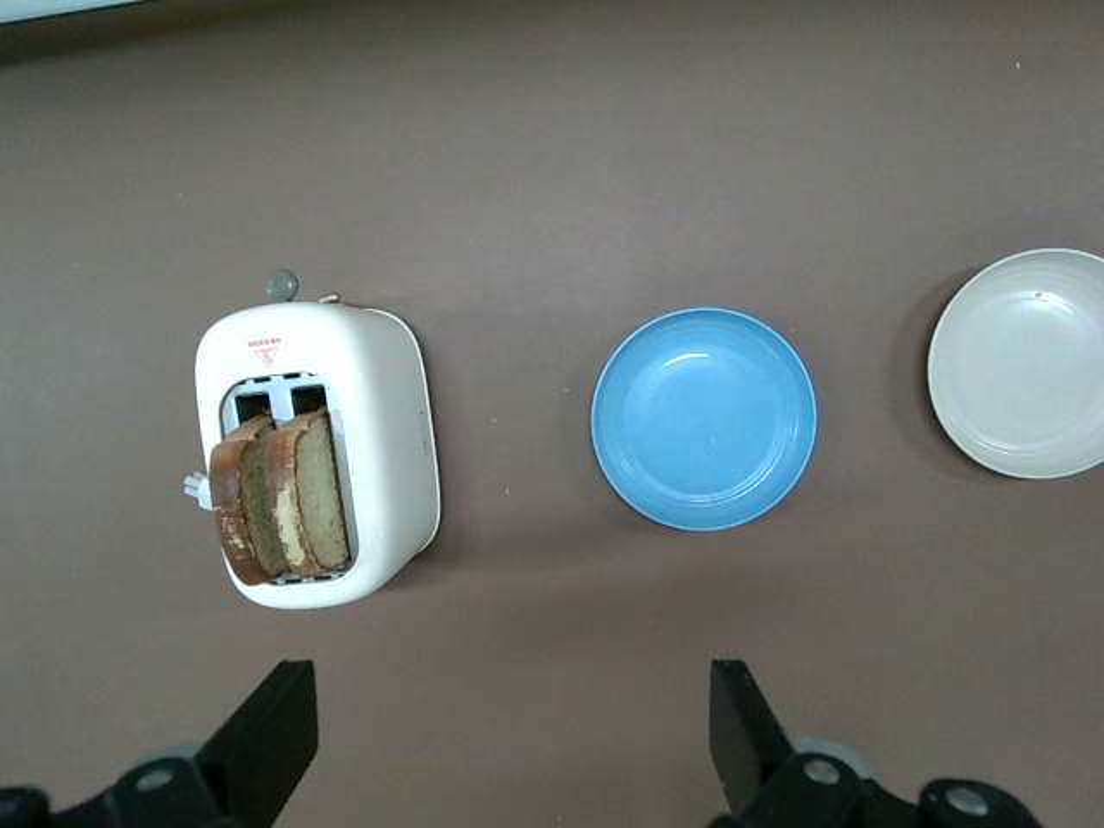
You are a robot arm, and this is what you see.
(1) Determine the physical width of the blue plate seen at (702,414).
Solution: 7.8 inches
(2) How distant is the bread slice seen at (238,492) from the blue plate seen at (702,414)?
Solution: 15.2 inches
